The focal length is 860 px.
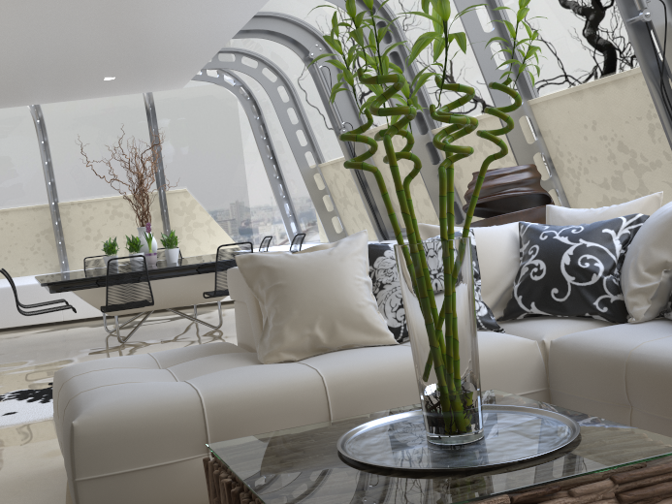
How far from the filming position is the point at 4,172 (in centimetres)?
1187

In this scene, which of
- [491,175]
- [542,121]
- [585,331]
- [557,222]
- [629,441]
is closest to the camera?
[629,441]

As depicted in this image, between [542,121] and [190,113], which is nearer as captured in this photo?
[542,121]

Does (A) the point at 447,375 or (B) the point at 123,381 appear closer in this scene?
(A) the point at 447,375

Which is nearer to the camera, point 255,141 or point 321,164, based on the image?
point 321,164

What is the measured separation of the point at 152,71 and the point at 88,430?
7.11 m

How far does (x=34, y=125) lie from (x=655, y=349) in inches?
410

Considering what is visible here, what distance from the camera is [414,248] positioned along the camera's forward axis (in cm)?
220

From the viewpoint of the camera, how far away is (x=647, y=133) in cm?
552

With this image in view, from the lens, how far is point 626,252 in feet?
12.3

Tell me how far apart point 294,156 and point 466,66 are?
397cm

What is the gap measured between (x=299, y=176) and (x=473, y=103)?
192 inches

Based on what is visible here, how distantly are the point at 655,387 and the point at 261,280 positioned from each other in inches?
63.7

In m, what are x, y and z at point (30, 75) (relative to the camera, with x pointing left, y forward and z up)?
(3.19, 8.74, 1.85)

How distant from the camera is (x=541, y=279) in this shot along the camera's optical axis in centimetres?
380

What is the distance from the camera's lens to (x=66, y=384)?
3.65m

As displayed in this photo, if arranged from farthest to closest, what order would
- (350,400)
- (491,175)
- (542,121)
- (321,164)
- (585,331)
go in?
(321,164) → (542,121) → (491,175) → (585,331) → (350,400)

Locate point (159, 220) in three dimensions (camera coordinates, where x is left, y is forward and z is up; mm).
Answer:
(2563, 12345, 456)

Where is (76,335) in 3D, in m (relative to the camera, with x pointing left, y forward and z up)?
(3.12, 10.19, -1.01)

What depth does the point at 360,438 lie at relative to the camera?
238cm

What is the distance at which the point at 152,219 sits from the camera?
12.3m

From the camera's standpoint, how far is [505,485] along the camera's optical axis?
1879 mm

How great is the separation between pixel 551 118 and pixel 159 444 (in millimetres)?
4311
